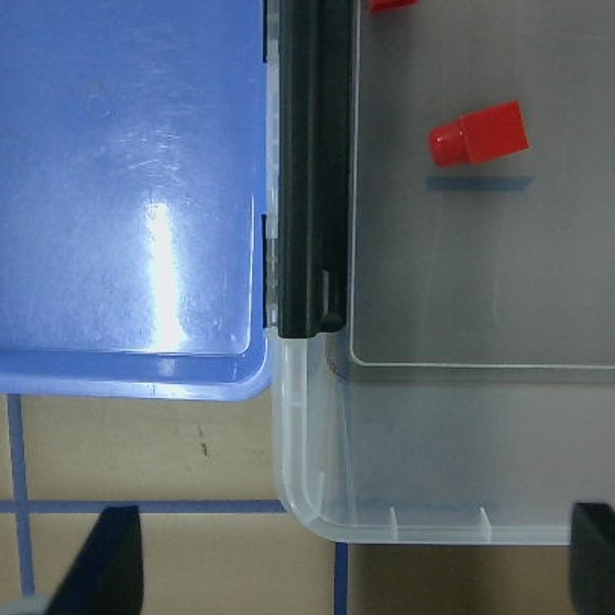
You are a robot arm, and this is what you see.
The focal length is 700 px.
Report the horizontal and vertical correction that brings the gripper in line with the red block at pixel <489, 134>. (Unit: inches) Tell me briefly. Move the gripper 4.0 inches to the right and 4.2 inches up.
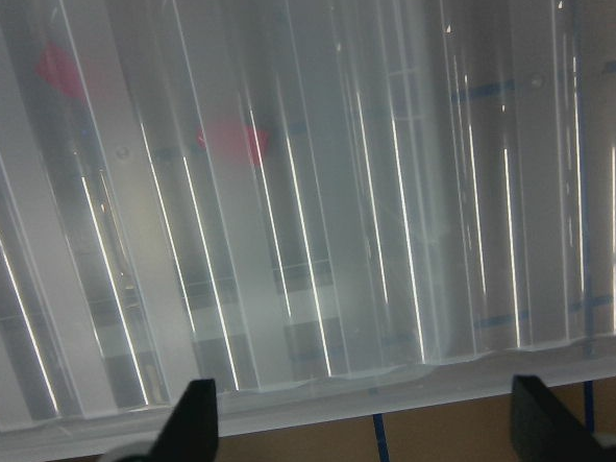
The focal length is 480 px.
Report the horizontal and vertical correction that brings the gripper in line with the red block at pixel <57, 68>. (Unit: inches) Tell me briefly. Move the gripper 6.6 inches to the left and 5.2 inches up.
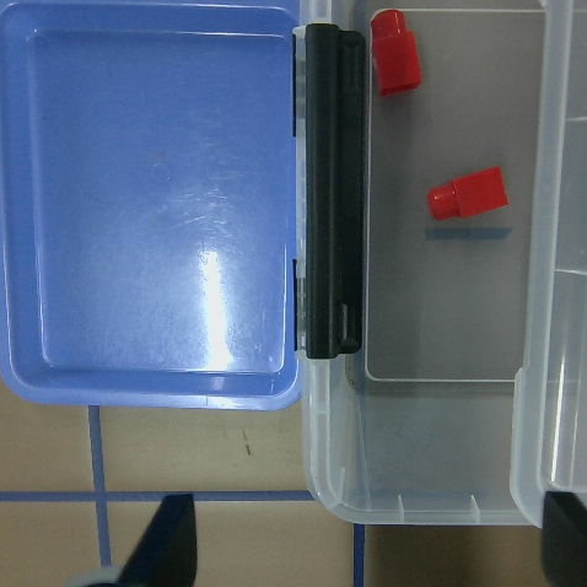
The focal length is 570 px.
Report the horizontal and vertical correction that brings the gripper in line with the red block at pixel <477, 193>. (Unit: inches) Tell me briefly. Move the gripper 4.0 inches to the right and 4.2 inches up.
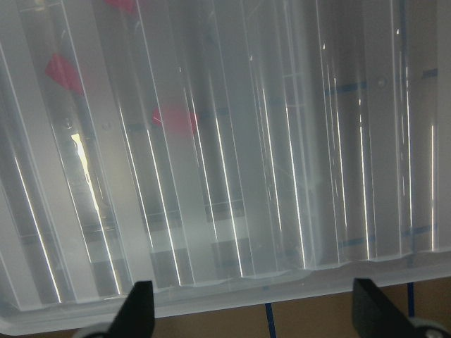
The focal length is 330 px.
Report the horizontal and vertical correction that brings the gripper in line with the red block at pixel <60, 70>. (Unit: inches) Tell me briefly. Move the gripper 6.2 inches to the left and 5.2 inches up.
